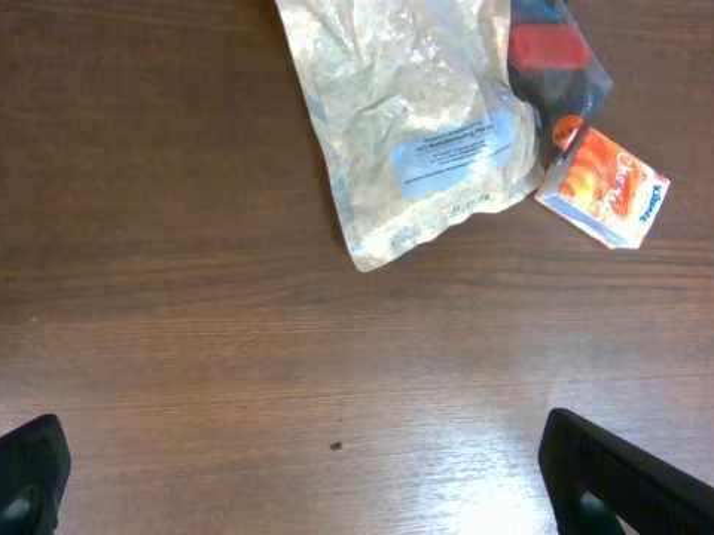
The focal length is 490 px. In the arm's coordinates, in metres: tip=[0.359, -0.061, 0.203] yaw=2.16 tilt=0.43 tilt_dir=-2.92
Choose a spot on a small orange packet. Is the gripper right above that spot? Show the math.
Small orange packet: pixel (601, 187)
Spot straight below the gripper: (251, 303)
Gap right in the picture ≈ 0.221 m
Gap up in the picture ≈ 0.076 m
Picture right, in the arm's axes = (cos(yaw), sin(yaw)) = (cos(2.16), sin(2.16)) = (-0.556, 0.831)
Picture up, in the arm's axes = (-sin(yaw), cos(yaw)) = (-0.831, -0.556)
Move = gap right * picture right + gap up * picture up = 0.221 * (-0.556, 0.831) + 0.076 * (-0.831, -0.556) = (-0.186, 0.141) m
Goal = tip + move = (0.359, -0.061) + (-0.186, 0.141) = (0.173, 0.080) m
Length of the move = sqrt((-0.186)^2 + 0.141^2) = 0.233 m
Lined up (within 0.02 m)? 0.233 >= 0.02, so no
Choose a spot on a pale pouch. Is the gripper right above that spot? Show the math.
Pale pouch: pixel (423, 125)
Spot straight below the gripper: (251, 303)
Gap right in the picture ≈ 0.098 m
Gap up in the picture ≈ 0.109 m
Picture right, in the arm's axes = (cos(yaw), sin(yaw)) = (cos(2.16), sin(2.16)) = (-0.556, 0.831)
Picture up, in the arm's axes = (-sin(yaw), cos(yaw)) = (-0.831, -0.556)
Move = gap right * picture right + gap up * picture up = 0.098 * (-0.556, 0.831) + 0.109 * (-0.831, -0.556) = (-0.145, 0.021) m
Goal = tip + move = (0.359, -0.061) + (-0.145, 0.021) = (0.214, -0.040) m
Length of the move = sqrt((-0.145)^2 + 0.021^2) = 0.147 m
Lined up (within 0.02 m)? 0.147 >= 0.02, so no
